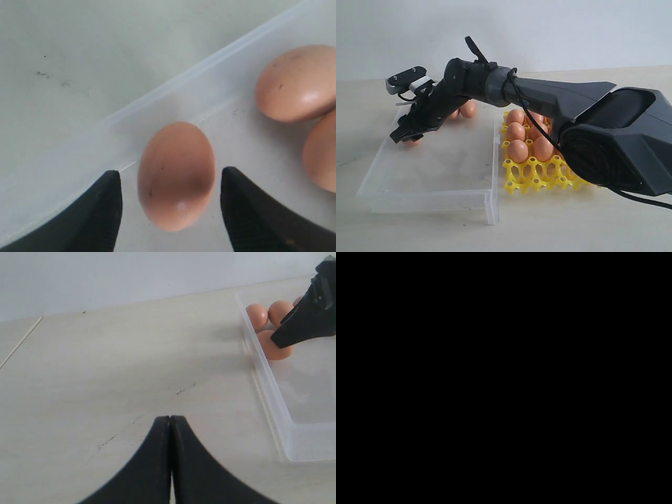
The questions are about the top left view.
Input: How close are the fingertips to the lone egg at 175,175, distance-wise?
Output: Around 0.6cm
